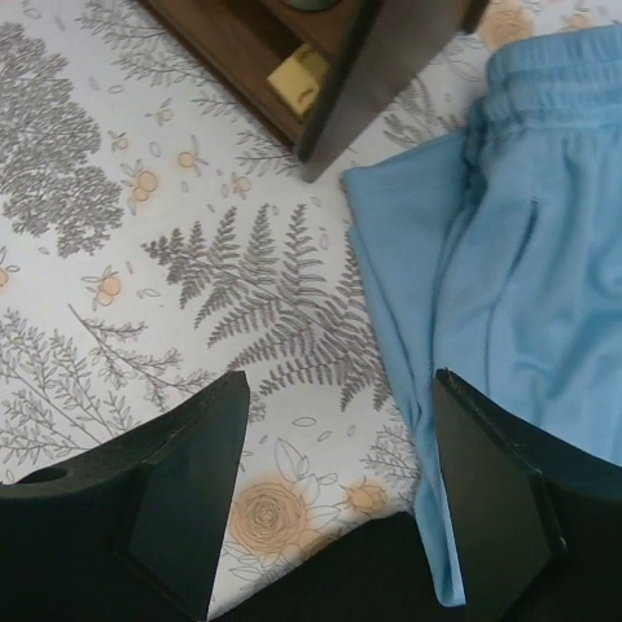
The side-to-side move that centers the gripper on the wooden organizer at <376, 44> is 1.3 cm to the right.
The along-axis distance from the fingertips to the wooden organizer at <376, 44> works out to 11.0 cm.
